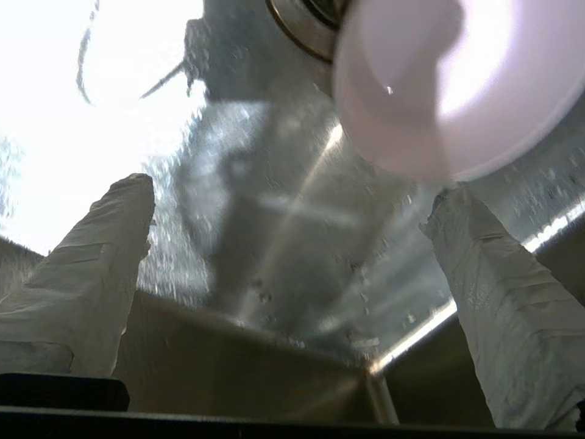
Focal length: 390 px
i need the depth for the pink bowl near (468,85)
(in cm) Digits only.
23.6
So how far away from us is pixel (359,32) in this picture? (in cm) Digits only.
21.2
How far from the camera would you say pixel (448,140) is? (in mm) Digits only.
246
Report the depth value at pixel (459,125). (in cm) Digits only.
24.5
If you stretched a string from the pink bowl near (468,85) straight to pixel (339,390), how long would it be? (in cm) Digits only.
27.2
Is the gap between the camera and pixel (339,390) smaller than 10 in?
nope
